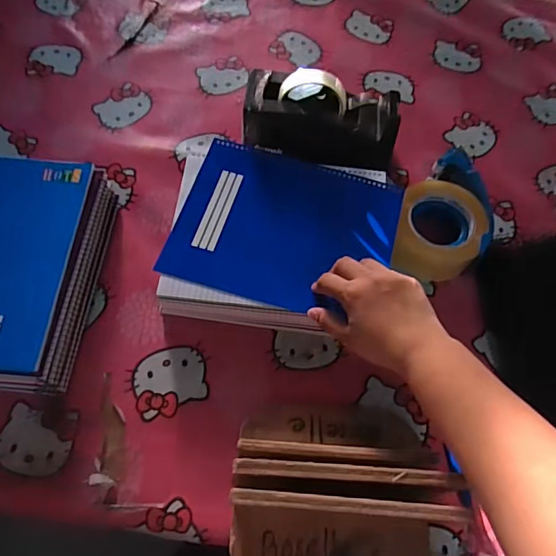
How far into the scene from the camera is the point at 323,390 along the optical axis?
1.684ft

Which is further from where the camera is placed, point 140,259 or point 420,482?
point 140,259

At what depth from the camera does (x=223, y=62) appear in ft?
2.356

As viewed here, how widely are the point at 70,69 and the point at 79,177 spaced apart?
25.8 centimetres

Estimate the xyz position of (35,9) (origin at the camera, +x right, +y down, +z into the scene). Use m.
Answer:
(-0.383, -0.425, 0.740)

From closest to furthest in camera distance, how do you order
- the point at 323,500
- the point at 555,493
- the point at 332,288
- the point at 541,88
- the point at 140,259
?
the point at 555,493, the point at 323,500, the point at 332,288, the point at 140,259, the point at 541,88

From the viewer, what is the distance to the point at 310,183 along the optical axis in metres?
0.575

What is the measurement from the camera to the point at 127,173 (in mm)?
618

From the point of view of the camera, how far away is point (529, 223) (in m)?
0.612

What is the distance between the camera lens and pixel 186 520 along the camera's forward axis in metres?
0.449

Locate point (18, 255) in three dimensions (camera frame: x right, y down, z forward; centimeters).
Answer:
(-28.7, -2.4, 51.7)

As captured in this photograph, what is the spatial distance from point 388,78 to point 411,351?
49.5 centimetres

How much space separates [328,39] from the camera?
0.754 m

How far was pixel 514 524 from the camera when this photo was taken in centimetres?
28.7

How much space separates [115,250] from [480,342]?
447 millimetres

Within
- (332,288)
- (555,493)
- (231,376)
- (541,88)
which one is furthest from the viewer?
(541,88)

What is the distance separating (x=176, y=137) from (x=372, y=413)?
1.453ft

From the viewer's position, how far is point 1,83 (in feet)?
2.206

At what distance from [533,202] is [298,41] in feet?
1.406

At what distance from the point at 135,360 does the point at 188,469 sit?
130mm

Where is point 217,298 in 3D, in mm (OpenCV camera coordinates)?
(-65, 22, 504)

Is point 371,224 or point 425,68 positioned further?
point 425,68
